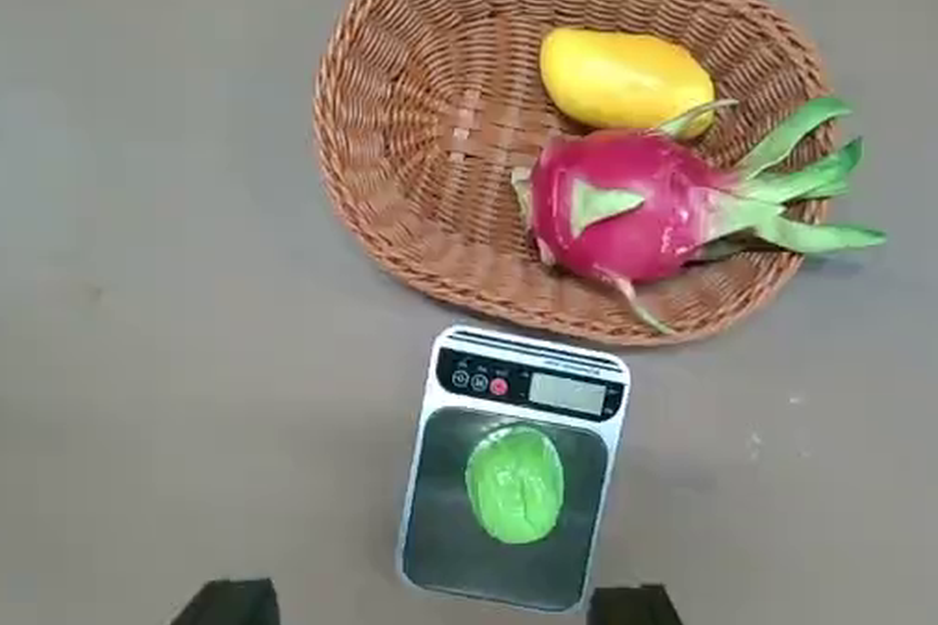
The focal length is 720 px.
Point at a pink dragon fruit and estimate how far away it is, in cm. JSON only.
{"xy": [631, 206], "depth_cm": 40.1}
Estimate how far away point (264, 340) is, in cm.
55.0
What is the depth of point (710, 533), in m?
0.56
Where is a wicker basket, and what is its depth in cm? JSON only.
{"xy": [427, 115], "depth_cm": 52.1}
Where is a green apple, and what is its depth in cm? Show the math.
Pixel: (516, 481)
Endpoints: (467, 492), (562, 478)
Apparent size = √((562 − 467)² + (492 − 478)²) = 96 px
Physical size ≈ 6.4 cm
Distance = focal length × physical size / apparent size = 720 × 6.4 / 96 = 48.0 cm
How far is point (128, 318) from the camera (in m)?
0.55
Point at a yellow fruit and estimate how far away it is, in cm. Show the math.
Pixel: (621, 80)
Endpoints: (539, 73), (715, 90)
Apparent size = √((715 − 539)² + (90 − 73)²) = 177 px
Physical size ≈ 11.5 cm
Distance = focal length × physical size / apparent size = 720 × 11.5 / 177 = 46.8 cm
